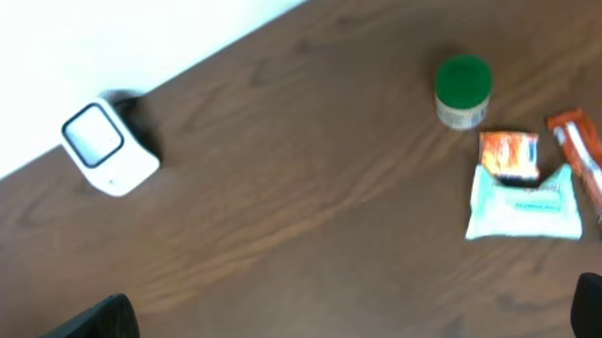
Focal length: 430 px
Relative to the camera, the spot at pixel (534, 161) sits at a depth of 48.4cm.
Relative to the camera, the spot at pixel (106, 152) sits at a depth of 64.4cm.
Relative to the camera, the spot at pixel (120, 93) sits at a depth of 72.7cm.
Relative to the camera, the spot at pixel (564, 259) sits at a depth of 46.9cm.
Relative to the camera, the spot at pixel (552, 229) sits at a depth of 46.6cm.
